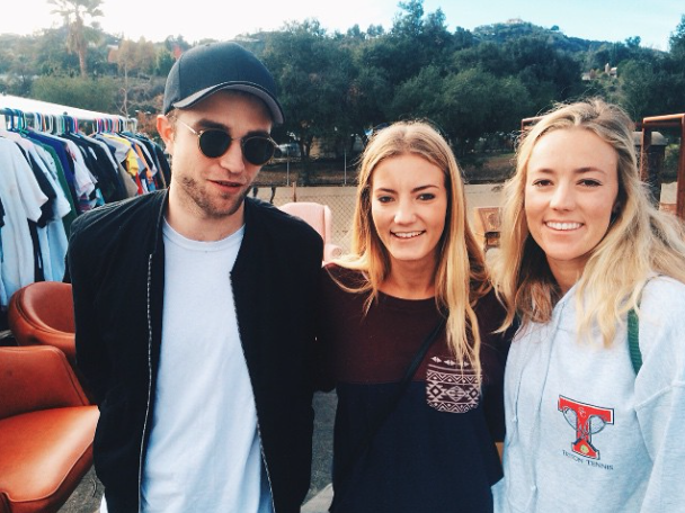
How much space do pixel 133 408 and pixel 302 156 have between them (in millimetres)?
21096

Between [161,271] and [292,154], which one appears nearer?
[161,271]

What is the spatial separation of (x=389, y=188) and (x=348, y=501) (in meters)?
1.13

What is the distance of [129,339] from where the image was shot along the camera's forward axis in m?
1.54

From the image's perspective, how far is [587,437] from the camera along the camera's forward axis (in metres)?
1.40

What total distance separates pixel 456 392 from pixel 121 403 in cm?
110

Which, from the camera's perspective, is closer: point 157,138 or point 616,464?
point 616,464

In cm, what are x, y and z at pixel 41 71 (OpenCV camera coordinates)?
(-2553, -1570, 4159)

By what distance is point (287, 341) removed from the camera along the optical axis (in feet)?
5.46

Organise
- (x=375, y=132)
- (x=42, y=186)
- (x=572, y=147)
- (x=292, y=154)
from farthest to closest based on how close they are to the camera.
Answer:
(x=292, y=154), (x=42, y=186), (x=375, y=132), (x=572, y=147)

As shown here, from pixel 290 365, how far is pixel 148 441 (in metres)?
0.50

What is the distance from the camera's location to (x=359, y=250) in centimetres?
210

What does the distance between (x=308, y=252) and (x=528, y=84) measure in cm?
2777

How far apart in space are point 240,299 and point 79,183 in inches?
170

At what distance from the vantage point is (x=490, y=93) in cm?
2152

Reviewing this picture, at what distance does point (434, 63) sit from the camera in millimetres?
24979

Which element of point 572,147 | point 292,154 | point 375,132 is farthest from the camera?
point 292,154

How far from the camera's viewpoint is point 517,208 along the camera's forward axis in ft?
6.15

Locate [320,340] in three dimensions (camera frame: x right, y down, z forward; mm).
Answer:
(-85, 326, 1903)

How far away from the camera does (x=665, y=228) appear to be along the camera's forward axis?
64.8 inches

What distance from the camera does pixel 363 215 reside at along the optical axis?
2094 mm

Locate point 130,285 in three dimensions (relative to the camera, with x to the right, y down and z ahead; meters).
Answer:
(-0.67, 0.09, 1.55)

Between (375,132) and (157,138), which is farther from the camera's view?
(157,138)
